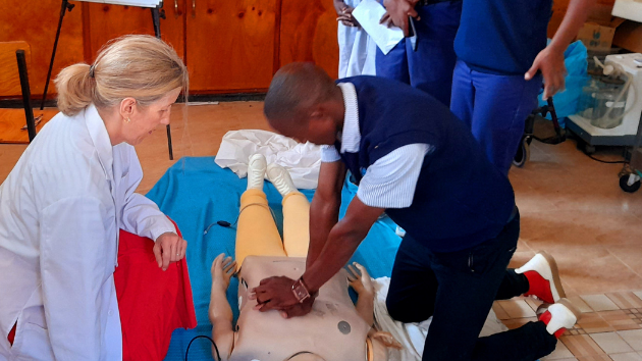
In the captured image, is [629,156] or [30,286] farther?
[629,156]

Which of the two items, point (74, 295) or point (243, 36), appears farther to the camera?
point (243, 36)

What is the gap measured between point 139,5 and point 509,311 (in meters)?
2.15

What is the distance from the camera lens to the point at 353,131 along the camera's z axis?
1.56m

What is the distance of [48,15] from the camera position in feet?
13.2

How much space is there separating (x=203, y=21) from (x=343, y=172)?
2674mm

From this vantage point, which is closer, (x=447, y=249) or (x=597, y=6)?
(x=447, y=249)

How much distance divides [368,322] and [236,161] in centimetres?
141

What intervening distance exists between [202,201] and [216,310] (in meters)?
0.98

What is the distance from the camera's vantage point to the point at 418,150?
1.53 m

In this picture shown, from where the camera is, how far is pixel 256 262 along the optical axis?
7.04 ft

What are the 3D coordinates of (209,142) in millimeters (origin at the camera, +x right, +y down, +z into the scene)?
(-596, -204, 3755)

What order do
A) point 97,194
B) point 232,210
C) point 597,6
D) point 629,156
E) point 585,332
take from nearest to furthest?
1. point 97,194
2. point 585,332
3. point 232,210
4. point 629,156
5. point 597,6

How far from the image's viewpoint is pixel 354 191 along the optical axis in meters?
3.14

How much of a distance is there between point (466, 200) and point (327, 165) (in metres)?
0.36

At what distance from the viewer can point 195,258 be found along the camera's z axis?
8.38 feet

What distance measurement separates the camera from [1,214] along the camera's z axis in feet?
5.33

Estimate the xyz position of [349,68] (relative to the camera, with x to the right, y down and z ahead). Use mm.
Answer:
(119, -484, 3117)

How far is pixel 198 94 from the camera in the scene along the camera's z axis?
4.48 meters

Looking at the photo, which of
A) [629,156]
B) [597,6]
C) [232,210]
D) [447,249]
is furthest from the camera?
[597,6]

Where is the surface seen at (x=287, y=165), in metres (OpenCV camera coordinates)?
(-0.16, -0.07, 3.29)

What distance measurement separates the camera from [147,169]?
3388 millimetres

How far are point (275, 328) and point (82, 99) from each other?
0.77 m
